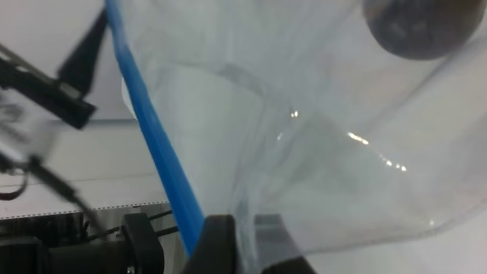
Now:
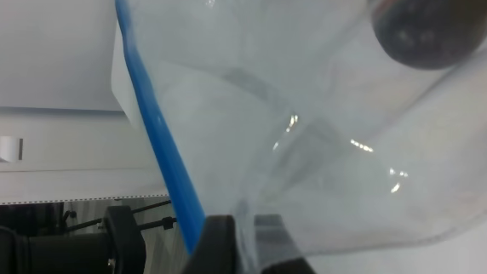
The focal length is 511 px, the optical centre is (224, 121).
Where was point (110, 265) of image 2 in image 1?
[129, 273]
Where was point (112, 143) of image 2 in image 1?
[127, 151]
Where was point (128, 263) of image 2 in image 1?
[147, 270]
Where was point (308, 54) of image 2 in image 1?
[314, 52]
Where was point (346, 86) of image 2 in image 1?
[353, 82]
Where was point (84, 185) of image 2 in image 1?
[102, 194]
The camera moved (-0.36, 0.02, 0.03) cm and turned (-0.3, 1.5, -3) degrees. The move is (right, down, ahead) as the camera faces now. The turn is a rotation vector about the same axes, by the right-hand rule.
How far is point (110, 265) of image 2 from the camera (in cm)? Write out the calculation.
Match in image 1: (129, 273)
Lens distortion: small
With the camera's turn undone = (129, 273) rotated by (0.3, -1.5, 3) degrees = (107, 265)
Parallax in x = 107 − 110 = -3 px, too small to triangulate
Estimated depth ≈ 56.1 cm
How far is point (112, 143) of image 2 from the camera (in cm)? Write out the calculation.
Match in image 1: (127, 151)
Lens distortion: small
With the camera's turn undone = (127, 151) rotated by (0.3, -1.5, 3) degrees = (112, 143)
Parallax in x = 112 − 112 = 0 px, too small to triangulate
Estimated depth ≈ 154.8 cm
